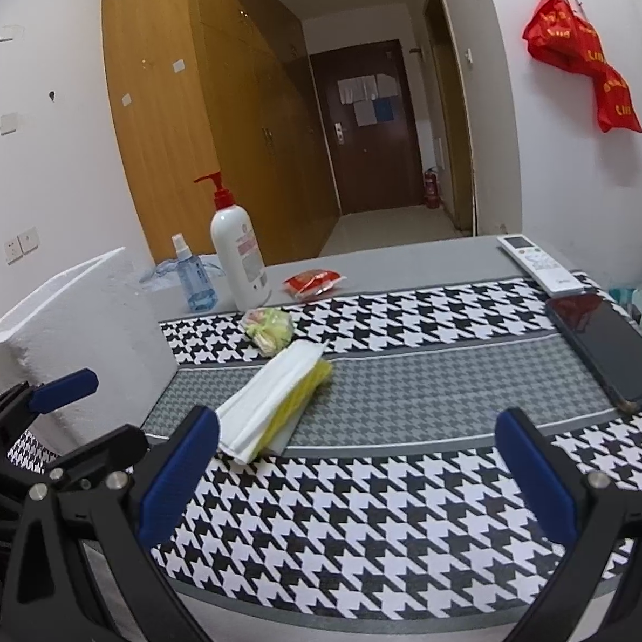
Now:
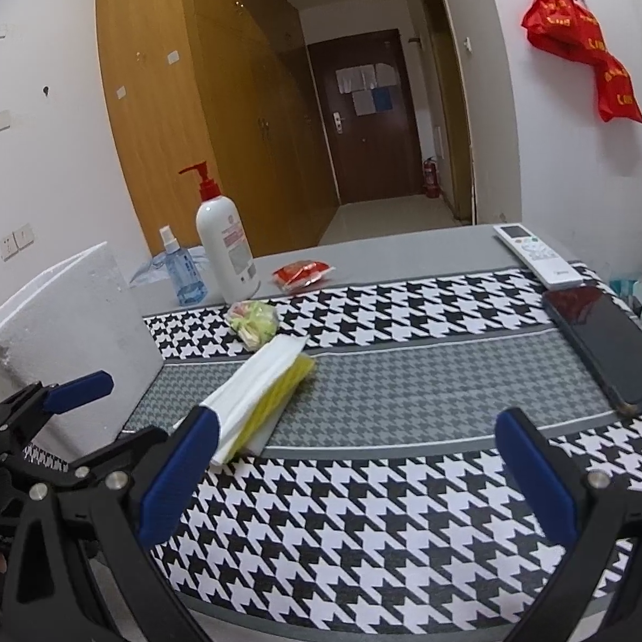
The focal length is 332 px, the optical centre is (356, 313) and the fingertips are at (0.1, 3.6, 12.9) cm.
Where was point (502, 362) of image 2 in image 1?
[509, 365]
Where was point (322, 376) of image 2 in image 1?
[339, 380]
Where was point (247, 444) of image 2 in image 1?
[269, 445]
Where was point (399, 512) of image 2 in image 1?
[419, 504]
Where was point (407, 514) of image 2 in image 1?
[426, 506]
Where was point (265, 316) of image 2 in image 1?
[281, 323]
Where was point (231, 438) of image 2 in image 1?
[253, 439]
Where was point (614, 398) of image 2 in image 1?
[615, 397]
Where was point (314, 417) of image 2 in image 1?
[333, 418]
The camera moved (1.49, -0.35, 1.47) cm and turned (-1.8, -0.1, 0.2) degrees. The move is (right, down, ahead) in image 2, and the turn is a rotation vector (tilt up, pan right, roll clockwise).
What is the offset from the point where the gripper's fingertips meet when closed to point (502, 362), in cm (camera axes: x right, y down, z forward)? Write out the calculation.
Match in image 1: (509, 365)
Lens distortion: too large to triangulate
Depth by eye ≈ 25.6 cm
Right of the camera ≈ 12.2 cm
Down from the camera ≈ 4.1 cm
From the fingertips = (right, down, depth) − fingertips = (12.2, 4.1, 25.6) − (0.1, 3.6, 12.9) = (12.1, 0.5, 12.7) cm
Between the fingers? no
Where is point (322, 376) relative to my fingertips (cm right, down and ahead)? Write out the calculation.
Match in image 1: (339, 380)
Lens distortion: small
With the camera's turn undone = (339, 380) rotated by (1.8, 0.1, -0.2) degrees = (340, 369)
Disparity in x = 340 − 322 = 18 px
Pixels from centre = 340 − 356 = -16 px
Depth = (focal length × move right − pixels from centre × move ahead) / disparity = (332 × 1.49 − (-16) × 1.47) / 18 = (494.68 − (-23.52)) / 18 = 518.2 / 18 = 28.8 cm
Right of the camera ≈ -3.1 cm
Down from the camera ≈ 5.6 cm
From the fingertips = (right, down, depth) − fingertips = (-3.1, 5.6, 28.8) − (0.1, 3.6, 12.9) = (-3.2, 2.0, 15.9) cm
Between the fingers? no
